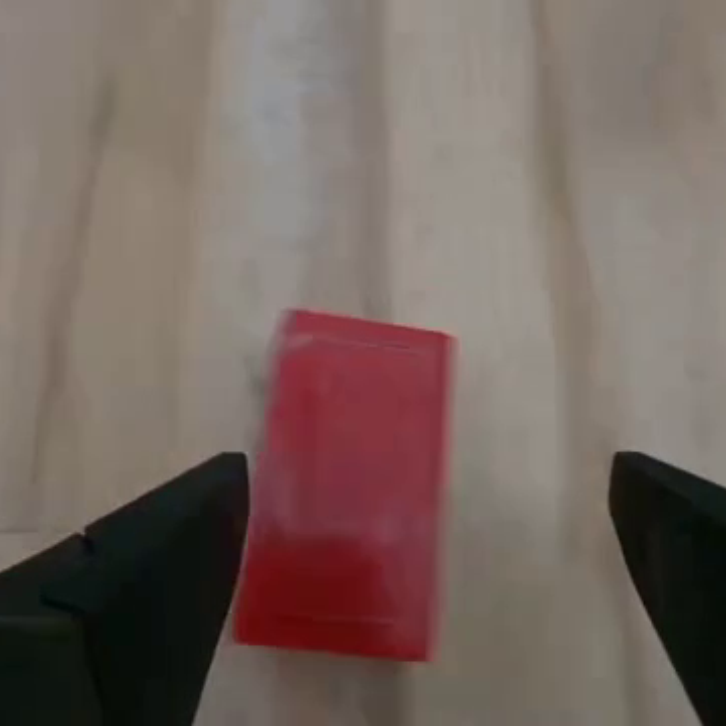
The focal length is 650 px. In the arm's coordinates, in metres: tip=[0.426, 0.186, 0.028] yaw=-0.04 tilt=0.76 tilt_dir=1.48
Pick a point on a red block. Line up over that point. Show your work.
Red block: at (345, 485)
Where the gripper would land: (422, 484)
Error right in the picture: about -0.013 m
Error up in the picture: about -0.001 m
Picture right, in the arm's axes = (cos(yaw), sin(yaw)) = (cos(-0.04), sin(-0.04)) = (0.999, -0.040)
Picture up, in the arm's axes = (-sin(yaw), cos(yaw)) = (0.040, 0.999)
Move = error right * picture right + error up * picture up = -0.013 * (0.999, -0.040) + (-0.001) * (0.040, 0.999) = (-0.013, 0.000) m
Target = tip + move = (0.426, 0.186) + (-0.013, 0.000) = (0.413, 0.186) m
Distance to move = sqrt((-0.013)^2 + 0.000^2) = 0.013 m
Lined up already (within 0.02 m)? 0.013 < 0.02, so yes
